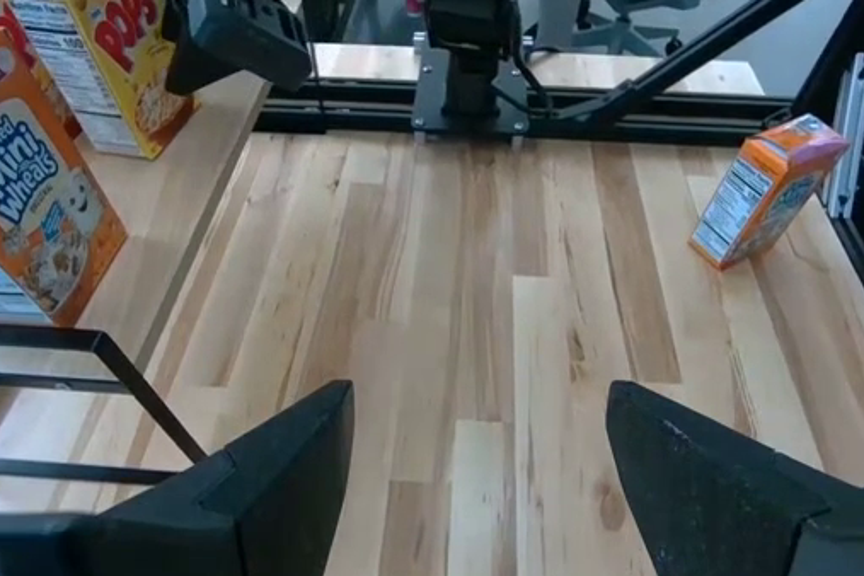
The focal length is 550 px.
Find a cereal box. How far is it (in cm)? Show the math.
Position in the image: (103, 48)
Edges: (64, 90), (161, 33)
Size in pixels = √((161 - 64)² + (90 - 33)²) = 113 px
Real size ≈ 6.8 cm
Depth = focal length · real size / size in pixels = 550 · 6.8 / 113 = 33.1 cm
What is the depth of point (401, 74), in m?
0.690
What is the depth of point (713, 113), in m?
0.629
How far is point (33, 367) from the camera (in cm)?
26.8
